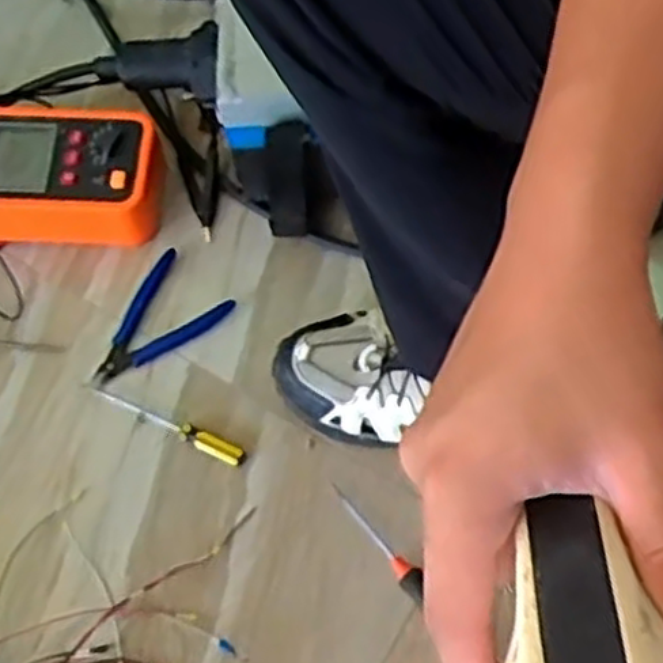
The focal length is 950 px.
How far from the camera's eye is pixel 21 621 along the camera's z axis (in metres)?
0.72

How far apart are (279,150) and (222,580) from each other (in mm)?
329

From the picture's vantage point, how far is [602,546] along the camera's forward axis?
26.6 centimetres

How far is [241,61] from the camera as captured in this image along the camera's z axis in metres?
0.73

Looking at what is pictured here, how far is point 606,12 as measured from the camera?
0.28 meters

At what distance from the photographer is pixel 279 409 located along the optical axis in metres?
0.78

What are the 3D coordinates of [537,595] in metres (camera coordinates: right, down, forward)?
(0.056, 0.072, 0.260)

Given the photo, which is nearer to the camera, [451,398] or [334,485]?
[451,398]

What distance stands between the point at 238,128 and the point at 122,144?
0.14 meters

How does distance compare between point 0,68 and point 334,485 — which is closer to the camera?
point 334,485

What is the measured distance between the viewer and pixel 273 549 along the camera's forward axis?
717 mm

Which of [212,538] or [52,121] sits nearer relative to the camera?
[212,538]

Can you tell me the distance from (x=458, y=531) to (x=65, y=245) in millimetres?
649

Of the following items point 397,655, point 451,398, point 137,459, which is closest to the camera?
point 451,398

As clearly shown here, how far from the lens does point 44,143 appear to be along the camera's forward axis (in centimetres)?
82.6

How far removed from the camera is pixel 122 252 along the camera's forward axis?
843mm

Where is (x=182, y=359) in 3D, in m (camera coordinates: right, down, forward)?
(-0.120, 0.022, 0.794)

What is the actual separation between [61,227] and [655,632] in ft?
2.22

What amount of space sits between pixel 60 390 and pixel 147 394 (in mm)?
71

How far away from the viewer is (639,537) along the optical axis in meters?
0.26

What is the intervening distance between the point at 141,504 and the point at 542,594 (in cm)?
53.5

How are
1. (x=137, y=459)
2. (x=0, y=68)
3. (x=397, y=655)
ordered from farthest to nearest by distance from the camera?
(x=0, y=68), (x=137, y=459), (x=397, y=655)

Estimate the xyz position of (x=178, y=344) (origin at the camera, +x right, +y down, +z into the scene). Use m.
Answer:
(-0.124, 0.010, 0.799)
